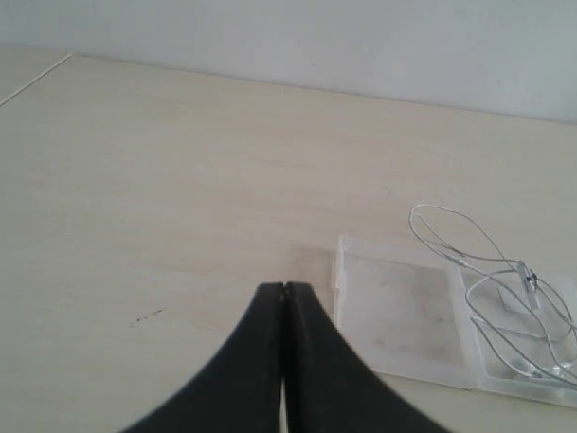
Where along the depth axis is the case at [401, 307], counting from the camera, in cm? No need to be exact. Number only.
36
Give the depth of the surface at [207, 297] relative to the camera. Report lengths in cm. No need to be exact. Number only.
35
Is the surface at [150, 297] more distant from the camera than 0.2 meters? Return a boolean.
True
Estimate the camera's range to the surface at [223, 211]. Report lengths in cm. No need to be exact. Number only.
43
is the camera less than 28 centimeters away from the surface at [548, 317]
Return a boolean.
False
